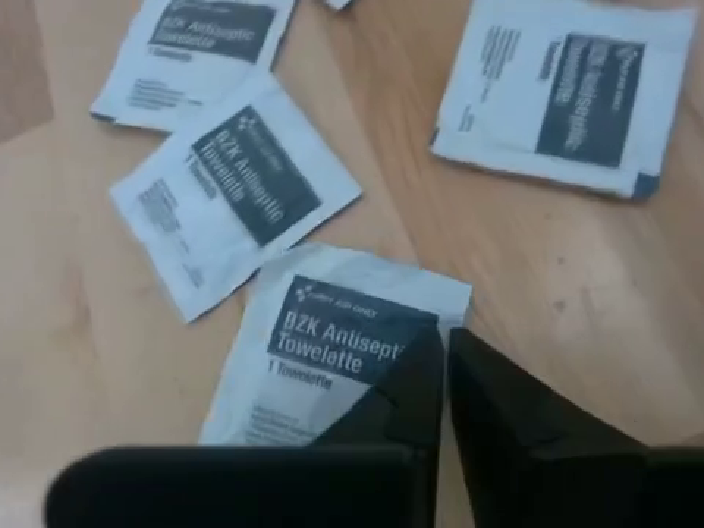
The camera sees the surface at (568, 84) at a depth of 11.3 cm.
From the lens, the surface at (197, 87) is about 14.0 cm away.
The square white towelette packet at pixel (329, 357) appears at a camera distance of 11.3 cm.
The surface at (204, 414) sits 12.2 cm from the camera.
